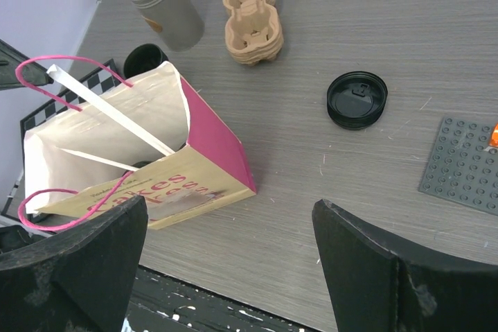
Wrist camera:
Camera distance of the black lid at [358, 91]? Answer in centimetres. 49.6 cm.
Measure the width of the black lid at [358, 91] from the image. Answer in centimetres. 8.9 cm.
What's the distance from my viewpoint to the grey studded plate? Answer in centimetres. 43.2 cm.
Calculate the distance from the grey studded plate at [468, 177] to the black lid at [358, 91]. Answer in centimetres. 20.7 cm.
